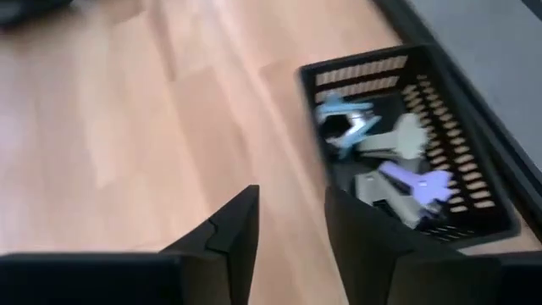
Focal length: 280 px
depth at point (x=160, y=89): 29.0 centimetres
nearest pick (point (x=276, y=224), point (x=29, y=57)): point (x=276, y=224)
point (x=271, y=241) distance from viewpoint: 23.4 centimetres
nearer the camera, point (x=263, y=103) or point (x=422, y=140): point (x=422, y=140)
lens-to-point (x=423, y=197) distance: 19.9 centimetres
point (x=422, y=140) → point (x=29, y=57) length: 42.3 centimetres
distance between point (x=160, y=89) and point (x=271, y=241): 19.3 centimetres
